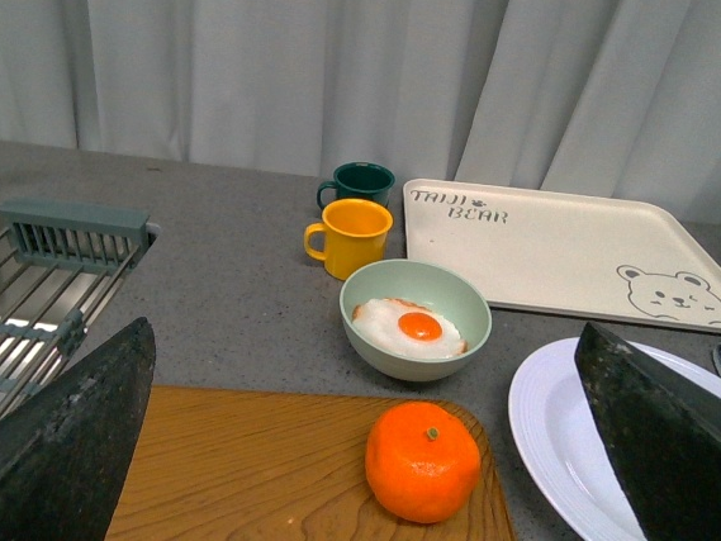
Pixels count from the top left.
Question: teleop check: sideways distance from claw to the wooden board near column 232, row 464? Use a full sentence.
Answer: Laterally, the wooden board near column 232, row 464 lies away from the gripper tips by 6.9 centimeters to the left.

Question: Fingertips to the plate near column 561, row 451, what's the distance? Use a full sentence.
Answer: The straight-line distance between the gripper tips and the plate near column 561, row 451 is 35.8 centimeters.

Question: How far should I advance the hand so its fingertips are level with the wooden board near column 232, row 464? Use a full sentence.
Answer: The remaining forward travel before the fingers are even with the wooden board near column 232, row 464 is 15.4 centimeters.

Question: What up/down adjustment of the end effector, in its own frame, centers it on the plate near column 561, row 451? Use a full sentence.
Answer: The up/down move of the end effector in its own frame that lines it up with the plate near column 561, row 451 is 25.9 centimeters down.

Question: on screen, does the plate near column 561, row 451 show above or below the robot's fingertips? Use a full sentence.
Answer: The plate near column 561, row 451 appears below the robot's fingertips in the camera image.

